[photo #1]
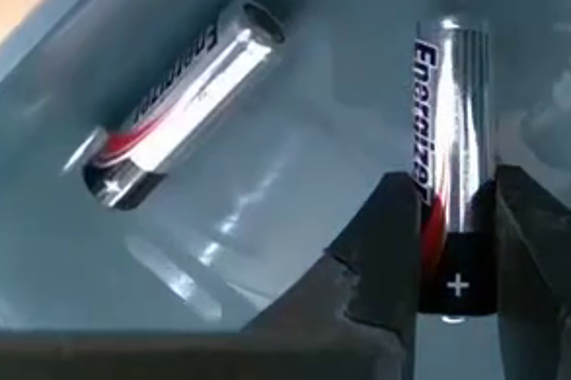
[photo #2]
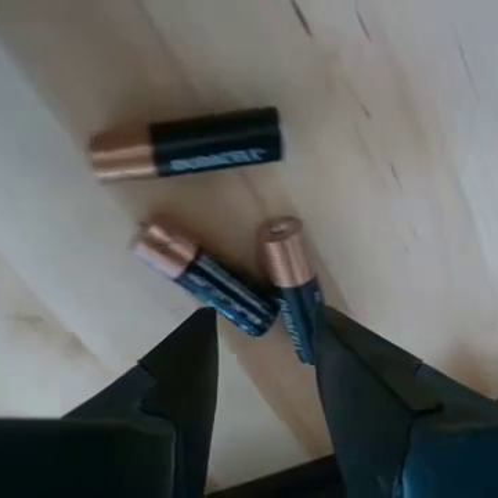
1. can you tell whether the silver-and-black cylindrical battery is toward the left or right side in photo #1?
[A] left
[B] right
B
